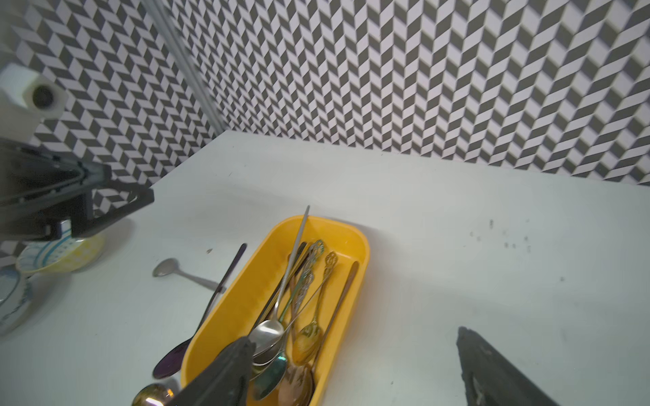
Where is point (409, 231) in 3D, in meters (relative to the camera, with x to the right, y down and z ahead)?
(0.126, 0.034, 0.406)

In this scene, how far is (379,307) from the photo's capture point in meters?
0.324

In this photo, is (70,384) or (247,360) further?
(70,384)

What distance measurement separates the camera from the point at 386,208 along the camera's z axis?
45.0cm

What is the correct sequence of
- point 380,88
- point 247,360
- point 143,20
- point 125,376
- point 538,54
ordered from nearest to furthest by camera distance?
1. point 247,360
2. point 125,376
3. point 538,54
4. point 380,88
5. point 143,20

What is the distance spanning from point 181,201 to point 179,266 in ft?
0.617

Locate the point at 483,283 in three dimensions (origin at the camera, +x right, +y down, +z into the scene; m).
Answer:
(0.210, 0.098, 0.333)

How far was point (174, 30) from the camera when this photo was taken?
0.608m

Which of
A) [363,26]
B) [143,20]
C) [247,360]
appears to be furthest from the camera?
[143,20]

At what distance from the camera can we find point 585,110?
1.233ft

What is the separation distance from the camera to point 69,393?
299 mm

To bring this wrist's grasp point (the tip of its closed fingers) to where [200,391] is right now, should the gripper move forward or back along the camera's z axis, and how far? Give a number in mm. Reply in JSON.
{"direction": "back", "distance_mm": 27}

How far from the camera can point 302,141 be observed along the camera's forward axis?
65.1 centimetres

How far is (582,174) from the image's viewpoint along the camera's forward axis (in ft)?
1.429

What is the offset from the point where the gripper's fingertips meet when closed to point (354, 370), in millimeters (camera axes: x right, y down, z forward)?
(18, 130, 183)

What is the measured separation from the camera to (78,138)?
513 mm

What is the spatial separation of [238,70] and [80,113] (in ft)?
1.177

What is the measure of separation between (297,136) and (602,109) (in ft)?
2.049

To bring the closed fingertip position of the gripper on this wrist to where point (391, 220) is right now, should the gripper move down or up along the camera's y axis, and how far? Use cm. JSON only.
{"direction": "up", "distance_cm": 3.5}

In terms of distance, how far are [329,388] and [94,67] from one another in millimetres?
777

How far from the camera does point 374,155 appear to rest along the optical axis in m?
0.574

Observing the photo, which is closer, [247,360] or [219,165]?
[247,360]

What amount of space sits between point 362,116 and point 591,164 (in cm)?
44.9

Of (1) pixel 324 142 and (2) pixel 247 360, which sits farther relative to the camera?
(1) pixel 324 142

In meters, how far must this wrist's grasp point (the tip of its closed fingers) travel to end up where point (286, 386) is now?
0.211

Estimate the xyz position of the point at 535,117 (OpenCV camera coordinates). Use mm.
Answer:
(354, -159, 410)

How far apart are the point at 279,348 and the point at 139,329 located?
0.229 metres
